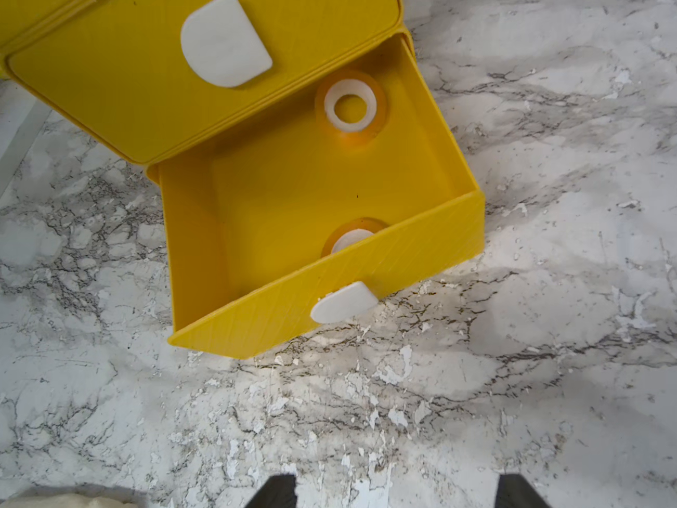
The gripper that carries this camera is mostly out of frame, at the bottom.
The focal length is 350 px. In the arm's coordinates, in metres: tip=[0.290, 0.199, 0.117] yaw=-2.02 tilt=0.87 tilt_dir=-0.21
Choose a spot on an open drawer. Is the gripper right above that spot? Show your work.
Open drawer: pixel (261, 307)
Going straight down, the gripper lands at: (439, 472)
Gap right in the picture ~ -0.085 m
Gap up in the picture ~ 0.078 m
Picture right, in the arm's axes = (cos(yaw), sin(yaw)) = (cos(-2.02), sin(-2.02)) = (-0.434, -0.901)
Picture up, in the arm's axes = (-sin(yaw), cos(yaw)) = (0.901, -0.434)
Move = gap right * picture right + gap up * picture up = -0.085 * (-0.434, -0.901) + 0.078 * (0.901, -0.434) = (0.107, 0.043) m
Target = tip + move = (0.290, 0.199) + (0.107, 0.043) = (0.397, 0.242) m
Length of the move = sqrt(0.107**2 + 0.043**2) = 0.115 m
Lined up (within 0.02 m)? 0.115 >= 0.02, so no
